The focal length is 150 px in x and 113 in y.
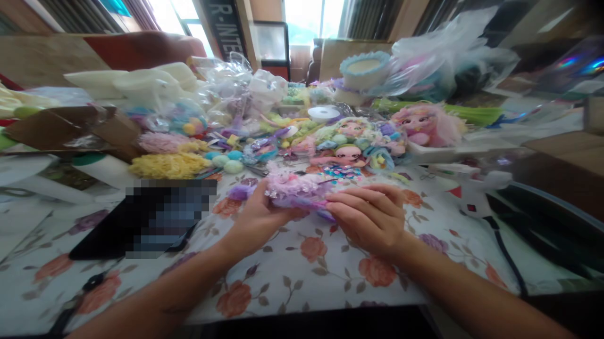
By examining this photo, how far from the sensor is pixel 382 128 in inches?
14.06

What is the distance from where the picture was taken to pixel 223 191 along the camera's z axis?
29.4 cm

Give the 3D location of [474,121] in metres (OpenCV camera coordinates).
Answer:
(0.467, -0.180, 0.406)

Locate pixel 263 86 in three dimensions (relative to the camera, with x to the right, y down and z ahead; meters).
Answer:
(-0.123, -0.336, 0.444)

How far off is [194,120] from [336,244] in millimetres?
442

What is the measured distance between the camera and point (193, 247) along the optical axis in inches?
8.56

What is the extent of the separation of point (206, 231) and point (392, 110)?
1.892ft

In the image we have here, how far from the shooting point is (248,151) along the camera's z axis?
339 millimetres

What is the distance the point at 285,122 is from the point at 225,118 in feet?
0.632

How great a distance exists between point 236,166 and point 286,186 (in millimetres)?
202

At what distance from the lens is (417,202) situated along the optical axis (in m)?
0.293

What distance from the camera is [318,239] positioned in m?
0.229

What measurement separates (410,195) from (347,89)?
1.466 ft

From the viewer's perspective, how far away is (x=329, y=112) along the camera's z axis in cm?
43.0

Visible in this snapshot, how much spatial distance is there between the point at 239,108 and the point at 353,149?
38.8cm

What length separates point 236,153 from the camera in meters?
0.341

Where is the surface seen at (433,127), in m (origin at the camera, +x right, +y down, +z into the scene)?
(0.280, -0.124, 0.321)

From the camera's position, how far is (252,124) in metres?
0.438
